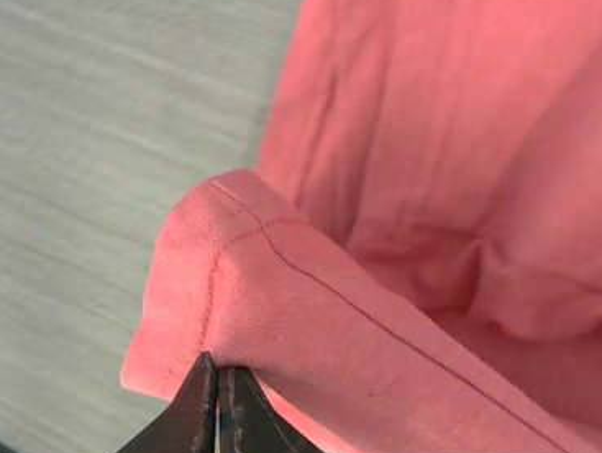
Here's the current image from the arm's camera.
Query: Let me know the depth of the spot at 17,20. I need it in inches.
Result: roughly 9.8 inches
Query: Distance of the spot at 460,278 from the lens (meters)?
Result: roughly 0.209 meters
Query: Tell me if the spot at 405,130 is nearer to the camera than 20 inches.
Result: yes
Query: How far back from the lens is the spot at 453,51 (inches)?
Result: roughly 7.8 inches
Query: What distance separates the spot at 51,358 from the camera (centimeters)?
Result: roughly 30.2 centimeters
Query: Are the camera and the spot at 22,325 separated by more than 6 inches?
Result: yes
